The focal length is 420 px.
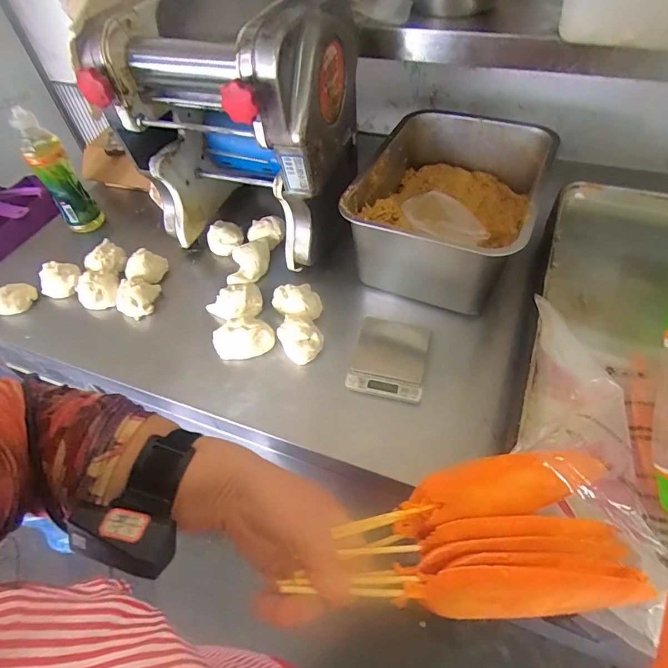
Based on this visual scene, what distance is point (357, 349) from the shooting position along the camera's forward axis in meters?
0.611

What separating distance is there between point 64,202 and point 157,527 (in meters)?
0.731

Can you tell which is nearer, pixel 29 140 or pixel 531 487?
pixel 531 487

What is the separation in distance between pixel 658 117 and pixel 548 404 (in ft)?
2.309

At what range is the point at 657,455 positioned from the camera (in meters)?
0.402

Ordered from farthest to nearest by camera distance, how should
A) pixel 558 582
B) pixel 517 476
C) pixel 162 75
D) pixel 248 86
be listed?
pixel 162 75
pixel 248 86
pixel 517 476
pixel 558 582

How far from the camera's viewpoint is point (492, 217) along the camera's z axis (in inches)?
28.33

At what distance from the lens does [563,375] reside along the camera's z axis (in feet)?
1.579

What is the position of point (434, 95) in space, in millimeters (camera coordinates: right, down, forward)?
(227, -538, 943)

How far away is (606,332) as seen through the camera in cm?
55.8

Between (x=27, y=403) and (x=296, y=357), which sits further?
(x=296, y=357)

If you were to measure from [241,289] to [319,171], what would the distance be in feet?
0.715

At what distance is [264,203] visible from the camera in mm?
980

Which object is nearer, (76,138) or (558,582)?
(558,582)

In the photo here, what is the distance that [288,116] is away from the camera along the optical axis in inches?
19.80

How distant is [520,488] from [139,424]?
1.012 feet

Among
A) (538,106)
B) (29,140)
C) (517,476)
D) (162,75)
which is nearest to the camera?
(517,476)

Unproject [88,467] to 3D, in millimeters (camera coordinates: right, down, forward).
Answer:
(-175, 95, 297)

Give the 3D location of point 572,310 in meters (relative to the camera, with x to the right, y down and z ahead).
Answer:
(0.326, -0.032, 0.571)

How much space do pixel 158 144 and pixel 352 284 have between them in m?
0.383

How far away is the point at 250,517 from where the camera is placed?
0.297 metres

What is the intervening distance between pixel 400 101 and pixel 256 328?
0.726 metres

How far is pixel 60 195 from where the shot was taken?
2.515 feet
